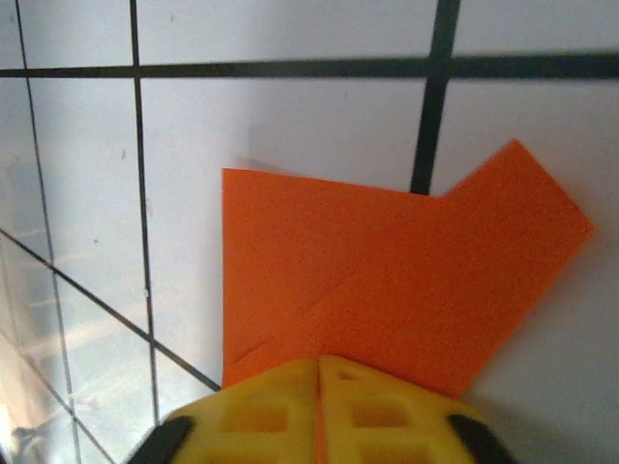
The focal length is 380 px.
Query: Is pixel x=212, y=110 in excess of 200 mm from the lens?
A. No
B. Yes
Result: A. No
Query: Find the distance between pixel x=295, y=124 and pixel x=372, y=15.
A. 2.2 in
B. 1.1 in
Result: B. 1.1 in
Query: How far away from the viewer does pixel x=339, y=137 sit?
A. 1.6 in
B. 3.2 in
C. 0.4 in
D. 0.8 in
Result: B. 3.2 in
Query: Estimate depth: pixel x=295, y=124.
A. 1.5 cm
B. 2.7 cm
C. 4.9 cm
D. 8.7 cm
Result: D. 8.7 cm
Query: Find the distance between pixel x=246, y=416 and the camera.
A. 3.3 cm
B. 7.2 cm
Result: B. 7.2 cm
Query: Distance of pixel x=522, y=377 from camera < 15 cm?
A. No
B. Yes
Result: B. Yes
